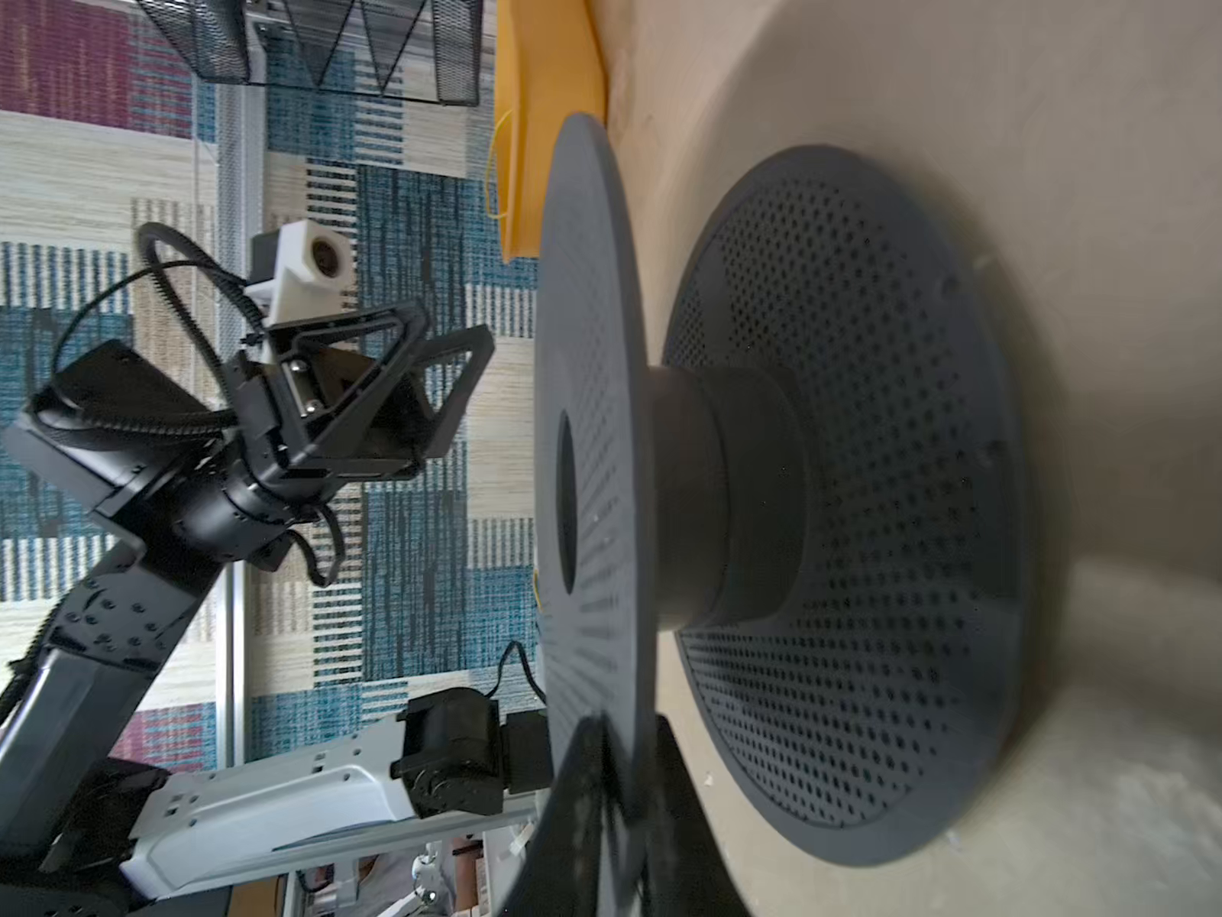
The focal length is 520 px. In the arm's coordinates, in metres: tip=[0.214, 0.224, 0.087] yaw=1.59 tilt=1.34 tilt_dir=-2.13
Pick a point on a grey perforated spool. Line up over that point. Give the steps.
Grey perforated spool: at (857, 695)
Going straight down, the gripper lands at: (910, 705)
Gap right in the picture ≈ -0.016 m
Gap up in the picture ≈ -0.004 m
Picture right, in the arm's axes = (cos(yaw), sin(yaw)) = (cos(1.59), sin(1.59)) = (-0.019, 1.000)
Picture up, in the arm's axes = (-sin(yaw), cos(yaw)) = (-1.000, -0.019)
Move = gap right * picture right + gap up * picture up = -0.016 * (-0.019, 1.000) + (-0.004) * (-1.000, -0.019) = (0.004, -0.016) m
Goal = tip + move = (0.214, 0.224) + (0.004, -0.016) = (0.218, 0.208) m
Length of the move = sqrt(0.004^2 + (-0.016)^2) = 0.016 m
Already lined up (within 0.02 m)? 0.016 < 0.02, so yes
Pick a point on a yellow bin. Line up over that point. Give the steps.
Yellow bin: at (547, 55)
Going straight down, the gripper lands at: (910, 705)
Gap right in the picture ≈ -0.219 m
Gap up in the picture ≈ 0.313 m
Picture right, in the arm's axes = (cos(yaw), sin(yaw)) = (cos(1.59), sin(1.59)) = (-0.019, 1.000)
Picture up, in the arm's axes = (-sin(yaw), cos(yaw)) = (-1.000, -0.019)
Move = gap right * picture right + gap up * picture up = -0.219 * (-0.019, 1.000) + 0.313 * (-1.000, -0.019) = (-0.309, -0.225) m
Goal = tip + move = (0.214, 0.224) + (-0.309, -0.225) = (-0.095, -0.001) m
Length of the move = sqrt((-0.309)^2 + (-0.225)^2) = 0.382 m
Already lined up (within 0.02 m)? 0.382 >= 0.02, so no
